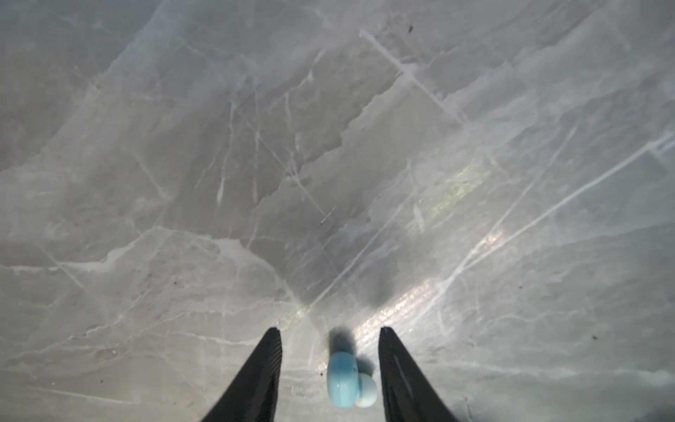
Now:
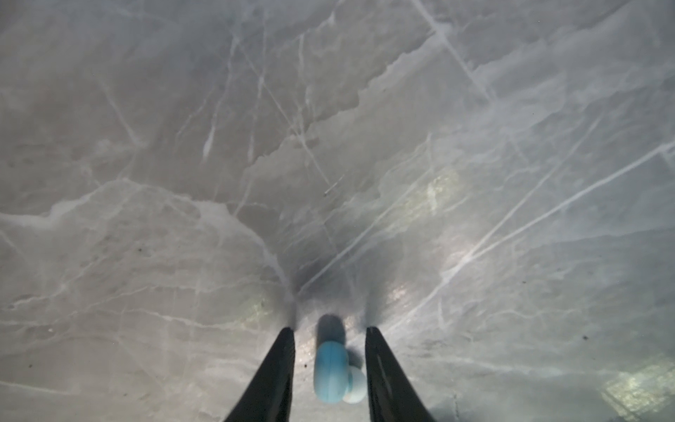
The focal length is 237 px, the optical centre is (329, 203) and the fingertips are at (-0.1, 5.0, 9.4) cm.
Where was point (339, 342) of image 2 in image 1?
[349, 352]
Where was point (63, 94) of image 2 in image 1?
[108, 166]
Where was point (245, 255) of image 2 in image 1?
[259, 281]
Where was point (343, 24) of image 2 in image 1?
[320, 79]
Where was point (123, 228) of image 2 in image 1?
[161, 266]
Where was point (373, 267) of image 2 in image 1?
[372, 283]
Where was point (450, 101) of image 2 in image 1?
[424, 129]
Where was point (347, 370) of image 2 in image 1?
[357, 377]
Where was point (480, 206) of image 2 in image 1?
[466, 220]
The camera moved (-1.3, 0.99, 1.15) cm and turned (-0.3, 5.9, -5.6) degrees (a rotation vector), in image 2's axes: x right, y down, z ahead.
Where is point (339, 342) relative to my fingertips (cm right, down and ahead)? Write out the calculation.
Match in image 1: (349, 352)
Lens distortion: small
Without the rotation = (349, 352) rotated by (0.3, -5.9, 5.6) degrees = (310, 350)
Shift in x = 310 - 339 = -29 px
Pixels from centre = 310 - 329 = -19 px
Depth = (focal length * move right - pixels from centre * move ahead) / shift = (237 * (-1.3) - (-19) * 1.15) / (-29) = (-308.1 - (-21.85)) / (-29) = -286.25 / (-29) = 9.9 cm
Right of the camera ≈ 0.4 cm
Down from the camera ≈ 5.4 cm
From the fingertips = (right, down, depth) - fingertips = (0.4, 5.4, 9.9) - (-0.1, 5.0, 9.4) = (0.5, 0.4, 0.5) cm
Between the fingers? yes
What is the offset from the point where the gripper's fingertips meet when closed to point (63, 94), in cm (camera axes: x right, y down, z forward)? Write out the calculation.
Match in image 1: (108, 166)
Lens distortion: small, but non-square pixels can throw off triangulation
Depth ≈ 8.3 cm
Right of the camera ≈ -9.4 cm
Down from the camera ≈ -3.6 cm
From the fingertips = (right, down, depth) - fingertips = (-9.4, -3.6, 8.3) - (-0.1, 5.0, 9.4) = (-9.3, -8.6, -1.1) cm
Between the fingers? no
